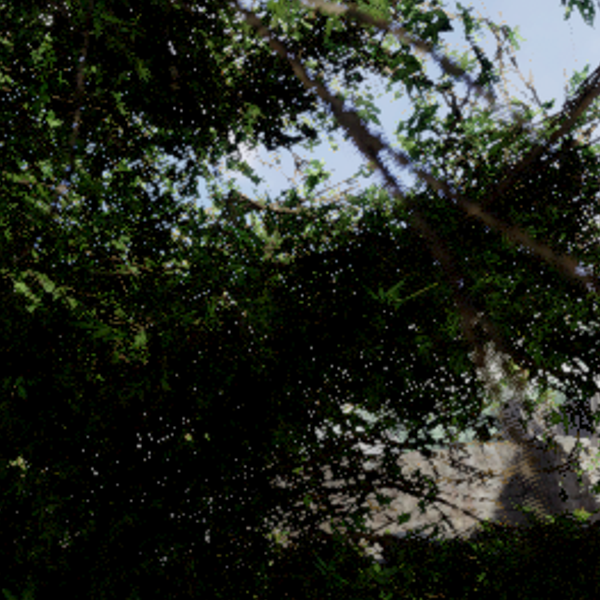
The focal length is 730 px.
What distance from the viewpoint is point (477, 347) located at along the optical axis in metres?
0.30

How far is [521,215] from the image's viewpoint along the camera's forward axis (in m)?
2.34

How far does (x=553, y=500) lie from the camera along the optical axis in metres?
28.4

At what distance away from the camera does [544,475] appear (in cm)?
2895

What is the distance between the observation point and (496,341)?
0.99ft

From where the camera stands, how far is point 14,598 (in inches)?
72.2

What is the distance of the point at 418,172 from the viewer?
1.17 ft

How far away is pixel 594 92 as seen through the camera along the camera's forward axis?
2.44 m
